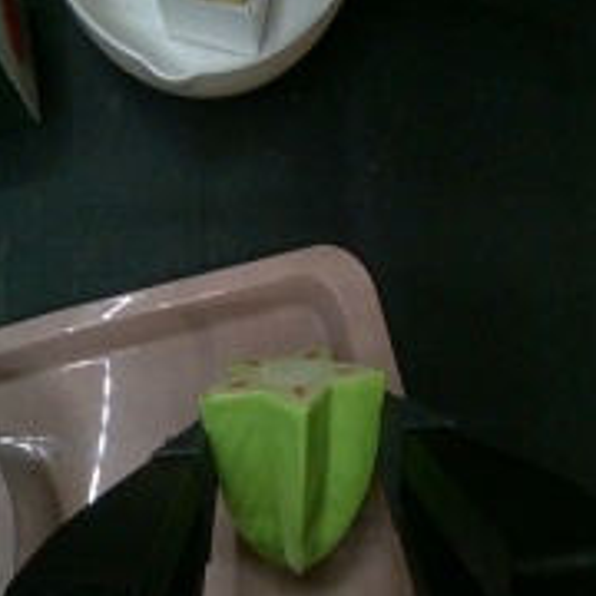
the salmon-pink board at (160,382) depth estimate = 0.178 m.
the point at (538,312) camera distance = 0.195 m.
